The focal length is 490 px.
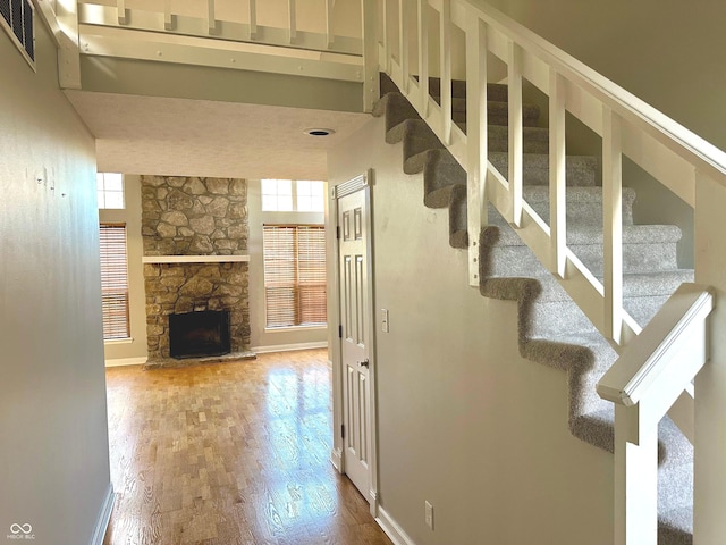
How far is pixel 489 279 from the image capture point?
1.70 meters

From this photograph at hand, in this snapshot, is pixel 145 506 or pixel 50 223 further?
pixel 145 506

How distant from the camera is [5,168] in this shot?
4.59 feet

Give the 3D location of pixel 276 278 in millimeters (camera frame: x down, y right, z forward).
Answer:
(106, -1479, 8398)

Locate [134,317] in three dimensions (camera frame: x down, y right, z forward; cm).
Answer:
(69, -352, 759)

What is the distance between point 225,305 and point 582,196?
22.3 feet

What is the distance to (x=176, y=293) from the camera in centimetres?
768

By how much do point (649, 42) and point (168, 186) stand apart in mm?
6918

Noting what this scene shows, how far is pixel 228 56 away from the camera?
7.79 ft

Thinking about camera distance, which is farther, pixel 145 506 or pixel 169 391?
pixel 169 391

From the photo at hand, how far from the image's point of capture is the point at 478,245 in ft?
5.69

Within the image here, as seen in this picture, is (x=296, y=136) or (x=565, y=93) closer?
(x=565, y=93)

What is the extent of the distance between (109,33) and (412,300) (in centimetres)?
453

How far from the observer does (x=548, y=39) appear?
2.71 m

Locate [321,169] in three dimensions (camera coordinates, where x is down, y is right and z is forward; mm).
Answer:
(-891, -359, 4277)

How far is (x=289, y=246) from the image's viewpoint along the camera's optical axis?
846 cm

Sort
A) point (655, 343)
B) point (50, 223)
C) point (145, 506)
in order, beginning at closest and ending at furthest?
point (655, 343)
point (50, 223)
point (145, 506)

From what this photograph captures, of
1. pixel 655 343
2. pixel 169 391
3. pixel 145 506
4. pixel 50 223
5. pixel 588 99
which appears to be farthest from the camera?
pixel 169 391

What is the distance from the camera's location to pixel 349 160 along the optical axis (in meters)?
3.18

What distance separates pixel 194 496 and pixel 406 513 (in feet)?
5.13

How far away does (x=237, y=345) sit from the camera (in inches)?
319

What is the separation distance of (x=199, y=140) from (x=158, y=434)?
9.46 ft

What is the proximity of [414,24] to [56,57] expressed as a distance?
2817 mm
